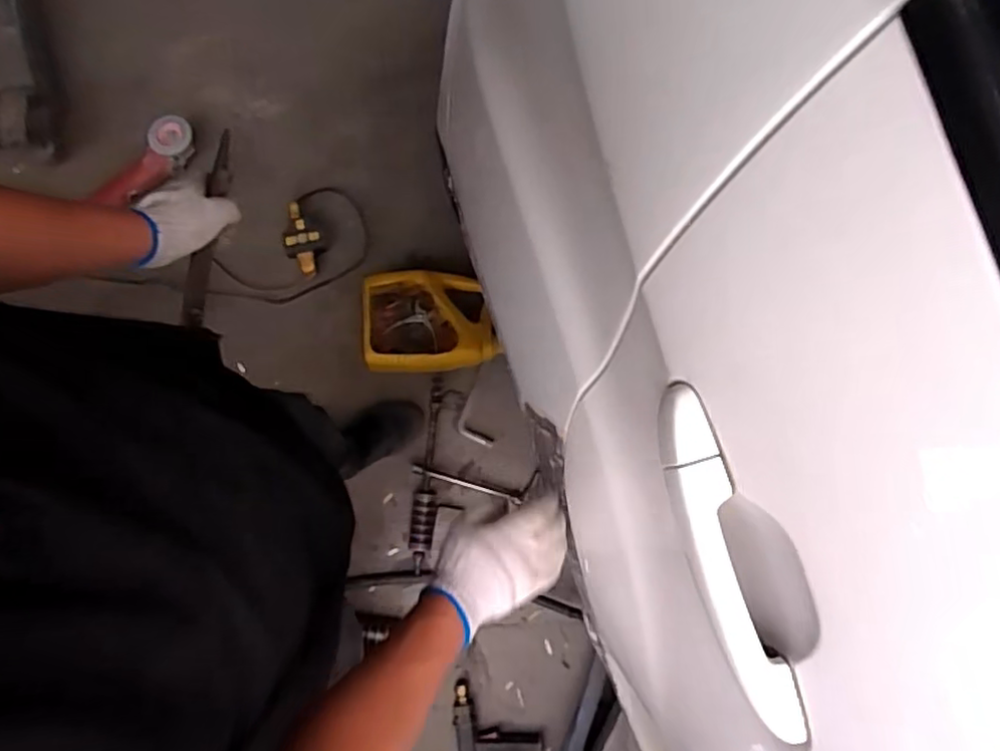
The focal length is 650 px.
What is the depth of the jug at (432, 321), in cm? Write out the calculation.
Opposite edges: (362, 345), (502, 345)
Actual size ~ 30.2 cm
Size in pixels = 502 - 362 = 140 px
Depth = focal length * actual size / size in pixels = 650 * 30.2 / 140 = 140.2 cm
